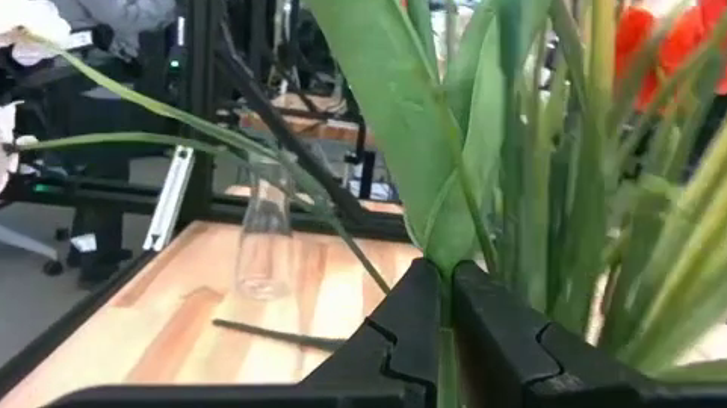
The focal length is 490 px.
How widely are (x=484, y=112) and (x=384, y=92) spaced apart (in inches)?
0.87

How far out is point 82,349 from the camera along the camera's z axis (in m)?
0.392

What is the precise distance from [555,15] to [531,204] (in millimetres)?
43

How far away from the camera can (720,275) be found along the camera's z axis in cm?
9.8

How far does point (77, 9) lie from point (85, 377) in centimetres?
184.7

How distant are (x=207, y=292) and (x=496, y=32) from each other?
0.449 m

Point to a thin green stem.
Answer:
[448,386]

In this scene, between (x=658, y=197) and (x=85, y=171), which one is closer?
(x=658, y=197)

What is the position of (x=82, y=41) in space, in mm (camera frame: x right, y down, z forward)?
(-406, -236, 749)

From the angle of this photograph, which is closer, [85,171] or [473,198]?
[473,198]

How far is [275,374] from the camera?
38.7 centimetres

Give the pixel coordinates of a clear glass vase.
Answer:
[263, 228]

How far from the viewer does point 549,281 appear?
116 mm

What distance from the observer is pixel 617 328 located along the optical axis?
10.9cm

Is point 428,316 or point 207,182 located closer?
point 428,316

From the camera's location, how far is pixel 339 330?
1.498 ft

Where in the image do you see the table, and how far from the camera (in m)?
[207, 342], 0.418 m

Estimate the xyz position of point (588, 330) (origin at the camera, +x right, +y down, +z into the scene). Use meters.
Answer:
(0.054, 0.030, 0.113)

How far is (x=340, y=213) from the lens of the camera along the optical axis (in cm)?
68.9

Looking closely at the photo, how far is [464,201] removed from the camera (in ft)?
0.352
